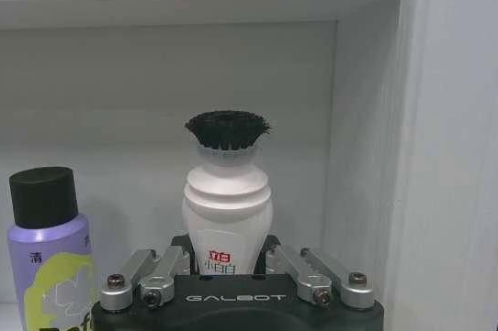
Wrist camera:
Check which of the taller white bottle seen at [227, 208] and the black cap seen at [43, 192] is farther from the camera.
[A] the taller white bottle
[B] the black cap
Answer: B
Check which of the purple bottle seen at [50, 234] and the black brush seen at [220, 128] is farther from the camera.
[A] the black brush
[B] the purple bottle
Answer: B
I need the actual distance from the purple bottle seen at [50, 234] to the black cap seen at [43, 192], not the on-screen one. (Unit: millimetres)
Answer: 24 mm
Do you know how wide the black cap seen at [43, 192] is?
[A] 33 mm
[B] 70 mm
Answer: A
